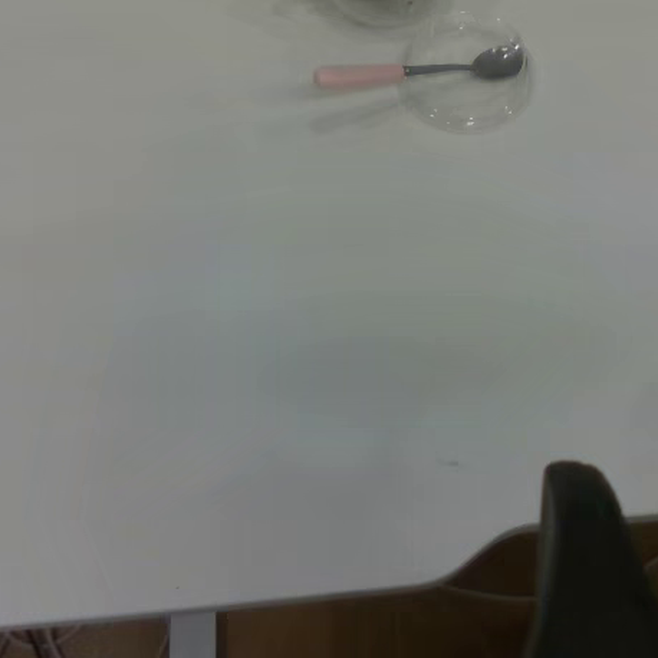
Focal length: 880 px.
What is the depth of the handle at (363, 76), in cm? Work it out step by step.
Real size ≈ 5.9 cm
Endpoints: (313, 78), (404, 75)
Size in pixels = √((404 - 313)² + (78 - 75)²) = 91 px
Depth = focal length × real size / size in pixels = 880 × 5.9 / 91 = 57.1 cm
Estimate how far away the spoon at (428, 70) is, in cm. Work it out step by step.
Real size ≈ 13.8 cm
Endpoints: (317, 84), (525, 59)
Size in pixels = √((525 - 317)² + (84 - 59)²) = 209 px
Depth = focal length × real size / size in pixels = 880 × 13.8 / 209 = 58.1 cm
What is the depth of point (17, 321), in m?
0.509
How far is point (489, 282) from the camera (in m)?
0.522
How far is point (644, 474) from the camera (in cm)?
47.6
